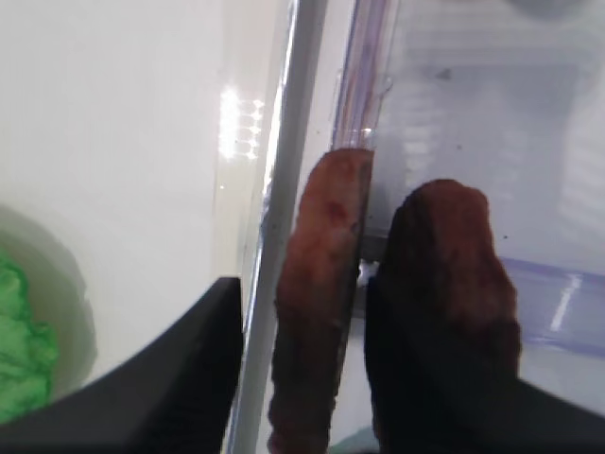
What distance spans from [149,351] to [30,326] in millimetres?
132

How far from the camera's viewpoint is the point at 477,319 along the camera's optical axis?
0.099 m

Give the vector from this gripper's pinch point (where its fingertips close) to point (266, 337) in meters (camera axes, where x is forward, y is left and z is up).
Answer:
(0.075, 0.016, -0.028)

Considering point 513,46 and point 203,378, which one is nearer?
point 203,378

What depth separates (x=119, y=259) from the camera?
19.7 cm

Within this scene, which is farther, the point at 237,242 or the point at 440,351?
the point at 237,242

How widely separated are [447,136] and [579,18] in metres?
0.059

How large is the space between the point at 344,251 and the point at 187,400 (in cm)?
4.9

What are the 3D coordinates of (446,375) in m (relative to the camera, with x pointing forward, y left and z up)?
(0.073, -0.022, -0.026)

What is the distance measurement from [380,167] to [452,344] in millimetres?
104

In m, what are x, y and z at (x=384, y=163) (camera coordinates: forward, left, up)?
(0.180, -0.031, 0.019)

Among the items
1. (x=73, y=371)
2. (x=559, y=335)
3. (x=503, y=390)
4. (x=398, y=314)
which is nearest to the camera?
(x=503, y=390)

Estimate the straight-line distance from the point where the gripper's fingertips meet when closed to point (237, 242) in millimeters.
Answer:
75

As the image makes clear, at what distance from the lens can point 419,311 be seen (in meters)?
0.098

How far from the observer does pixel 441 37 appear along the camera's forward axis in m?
0.168

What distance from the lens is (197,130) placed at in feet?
0.598

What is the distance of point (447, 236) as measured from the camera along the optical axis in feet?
0.361

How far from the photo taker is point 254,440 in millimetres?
211

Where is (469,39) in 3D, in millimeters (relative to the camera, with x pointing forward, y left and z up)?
(167, -59, 62)

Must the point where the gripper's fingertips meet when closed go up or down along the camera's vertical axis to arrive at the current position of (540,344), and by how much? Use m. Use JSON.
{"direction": "down", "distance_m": 0.029}

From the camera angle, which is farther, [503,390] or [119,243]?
[119,243]

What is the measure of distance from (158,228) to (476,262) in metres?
0.133

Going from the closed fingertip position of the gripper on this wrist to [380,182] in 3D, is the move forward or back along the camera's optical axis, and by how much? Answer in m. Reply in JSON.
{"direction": "forward", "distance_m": 0.059}

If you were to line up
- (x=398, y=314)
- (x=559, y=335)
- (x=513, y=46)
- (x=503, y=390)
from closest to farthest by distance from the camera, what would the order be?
(x=503, y=390)
(x=398, y=314)
(x=513, y=46)
(x=559, y=335)

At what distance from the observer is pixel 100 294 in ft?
0.662

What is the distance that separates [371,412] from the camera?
0.665 feet

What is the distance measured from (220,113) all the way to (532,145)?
0.119 m
